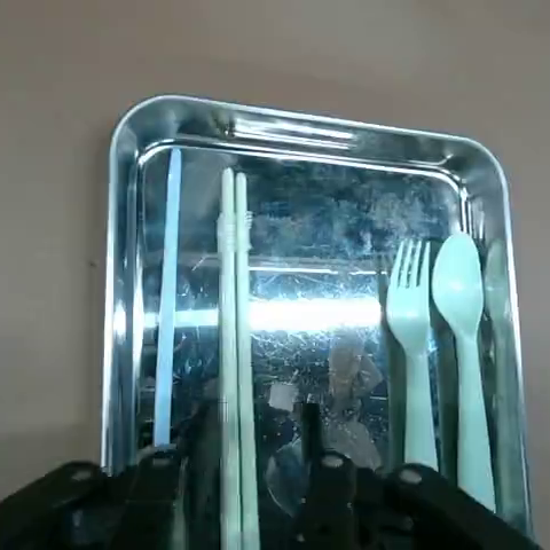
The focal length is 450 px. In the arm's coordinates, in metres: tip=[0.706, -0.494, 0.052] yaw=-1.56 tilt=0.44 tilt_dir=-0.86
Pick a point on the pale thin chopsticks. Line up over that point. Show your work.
Pale thin chopsticks: pixel (234, 343)
Where the gripper would land: (233, 408)
Offset right in the image ~ -0.001 m
Offset up in the image ~ 0.029 m
Image right, in the arm's axes = (cos(yaw), sin(yaw)) = (cos(-1.56), sin(-1.56)) = (0.011, -1.000)
Image up, in the arm's axes = (-sin(yaw), cos(yaw)) = (1.000, 0.011)
Move = offset right * image right + offset up * image up = -0.001 * (0.011, -1.000) + 0.029 * (1.000, 0.011) = (0.029, 0.001) m
Target = tip + move = (0.706, -0.494) + (0.029, 0.001) = (0.735, -0.493) m
Distance to move = sqrt(0.029**2 + 0.001**2) = 0.029 m
Lined up before moving (within 0.02 m)? 0.029 >= 0.02, so no
